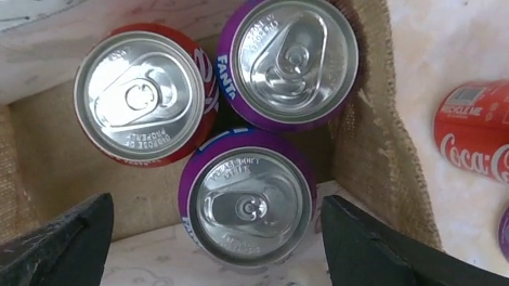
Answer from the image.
(1) What's the depth to the red can at <504, 131>?
(A) 113 mm (B) 218 mm
Solution: (B)
(2) Could you tell me whether the purple Fanta can at <246, 193> would fit into a gap 40 mm wide?
(A) Yes (B) No
Solution: (B)
(3) what is distance between the red can at <504, 131> and the purple Fanta can at <246, 193>
(A) 218 mm (B) 142 mm
Solution: (B)
(4) What's the camera's distance to the purple Fanta can at <246, 193>?
(A) 285 mm (B) 441 mm (C) 119 mm (D) 184 mm
Solution: (D)
